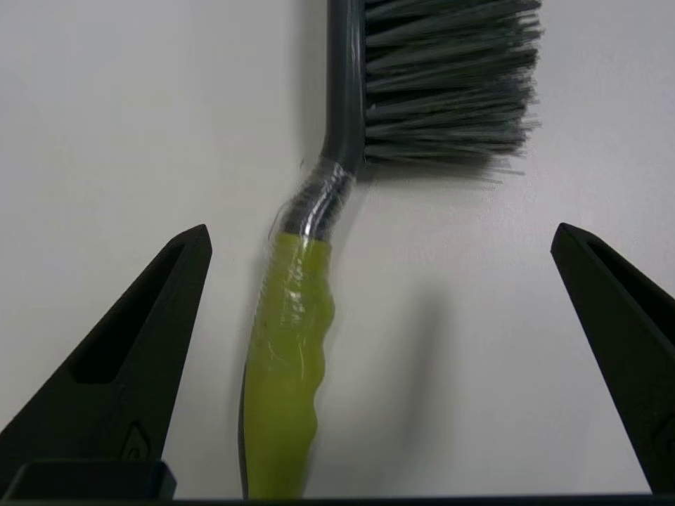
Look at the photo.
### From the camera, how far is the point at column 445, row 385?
about 178mm

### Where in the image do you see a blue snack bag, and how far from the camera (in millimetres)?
not in frame

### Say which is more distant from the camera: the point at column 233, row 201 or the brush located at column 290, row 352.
the point at column 233, row 201

